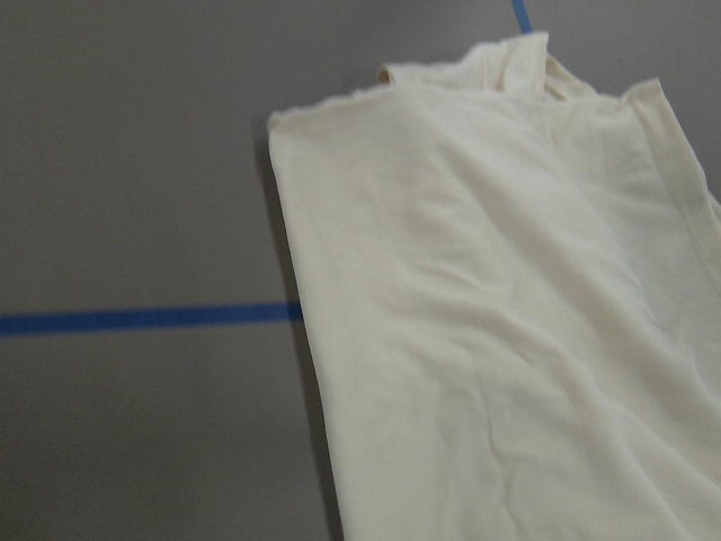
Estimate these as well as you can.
Okay, point x=245, y=287 versus point x=98, y=523: which one's closer to the camera?
A: point x=245, y=287
B: point x=98, y=523
B: point x=98, y=523
Compute the depth of point x=103, y=53 in camera coordinates.
A: 16.7 centimeters
B: 9.9 centimeters
C: 28.4 centimeters
C: 28.4 centimeters
Please identify which of point x=545, y=166 and point x=584, y=17 is nearest the camera.
A: point x=545, y=166
B: point x=584, y=17
A: point x=545, y=166
How far from the camera would you say point x=348, y=77 is?
A: 230.9 centimeters
B: 31.6 centimeters
C: 61.4 centimeters
D: 119.0 centimeters
B: 31.6 centimeters
Estimate, in the real 3D scene, the distance from point x=103, y=53 to point x=348, y=77.
A: 13.7 centimeters
B: 20.8 centimeters
C: 48.1 centimeters
D: 31.6 centimeters
A: 13.7 centimeters
Under 20 centimeters from the camera, point x=434, y=45?
A: Yes
B: No
B: No
